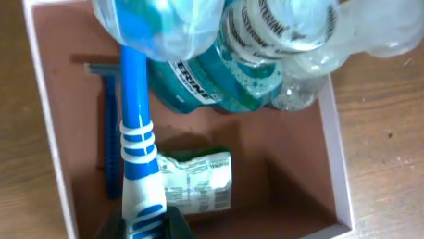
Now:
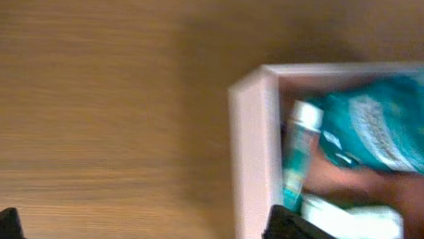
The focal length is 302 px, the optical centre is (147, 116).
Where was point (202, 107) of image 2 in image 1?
out of view
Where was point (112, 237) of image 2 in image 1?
out of view
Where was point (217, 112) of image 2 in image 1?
[20, 68]
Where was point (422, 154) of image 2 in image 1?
[214, 85]
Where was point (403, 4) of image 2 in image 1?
out of view
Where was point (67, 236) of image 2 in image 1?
out of view
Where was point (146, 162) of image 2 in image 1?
out of view
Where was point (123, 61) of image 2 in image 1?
out of view
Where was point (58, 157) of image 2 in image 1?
out of view
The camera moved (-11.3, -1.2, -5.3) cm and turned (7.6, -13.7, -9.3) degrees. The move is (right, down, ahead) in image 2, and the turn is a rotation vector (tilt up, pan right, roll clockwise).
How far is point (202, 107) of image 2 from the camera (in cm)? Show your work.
Match in image 1: out of view, so can't triangulate
Depth: about 32.4 cm
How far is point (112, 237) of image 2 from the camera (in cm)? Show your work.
Match in image 1: out of view, so can't triangulate
Depth: about 30.9 cm
